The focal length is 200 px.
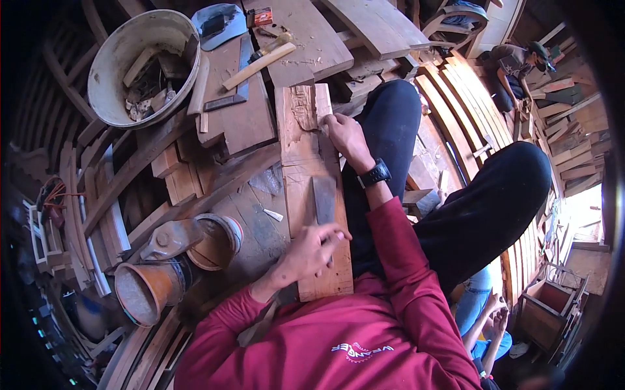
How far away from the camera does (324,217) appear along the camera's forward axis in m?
0.37

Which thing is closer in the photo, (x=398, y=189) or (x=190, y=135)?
(x=398, y=189)

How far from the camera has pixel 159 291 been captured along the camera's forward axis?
59.2 cm

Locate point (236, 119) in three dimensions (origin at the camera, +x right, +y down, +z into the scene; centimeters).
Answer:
(-16.7, -18.1, 40.8)

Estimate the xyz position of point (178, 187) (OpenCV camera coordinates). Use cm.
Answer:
(-44.4, -4.1, 57.2)

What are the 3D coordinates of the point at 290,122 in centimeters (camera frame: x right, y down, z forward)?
(-4.2, -16.3, 40.1)

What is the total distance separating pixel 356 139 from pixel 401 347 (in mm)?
360

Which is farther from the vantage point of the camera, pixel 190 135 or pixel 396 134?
pixel 190 135

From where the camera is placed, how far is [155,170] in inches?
20.39

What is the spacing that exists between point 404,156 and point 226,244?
791 millimetres

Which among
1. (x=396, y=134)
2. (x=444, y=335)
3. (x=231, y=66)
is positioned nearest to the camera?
(x=444, y=335)

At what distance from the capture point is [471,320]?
0.43 meters

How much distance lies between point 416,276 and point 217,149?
0.63 meters

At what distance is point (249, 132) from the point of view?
15.96 inches

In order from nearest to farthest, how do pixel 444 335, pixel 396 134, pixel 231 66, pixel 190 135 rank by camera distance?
pixel 444 335 → pixel 396 134 → pixel 231 66 → pixel 190 135

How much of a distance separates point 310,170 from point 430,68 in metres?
1.25

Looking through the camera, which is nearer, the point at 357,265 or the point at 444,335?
the point at 444,335

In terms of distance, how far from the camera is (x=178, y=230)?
0.63 meters

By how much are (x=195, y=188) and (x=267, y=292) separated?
444 mm

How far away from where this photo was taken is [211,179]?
0.59m

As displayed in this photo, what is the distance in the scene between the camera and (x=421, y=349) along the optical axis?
0.693ft

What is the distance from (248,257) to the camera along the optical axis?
1.08 metres

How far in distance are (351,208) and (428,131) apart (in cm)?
105.8
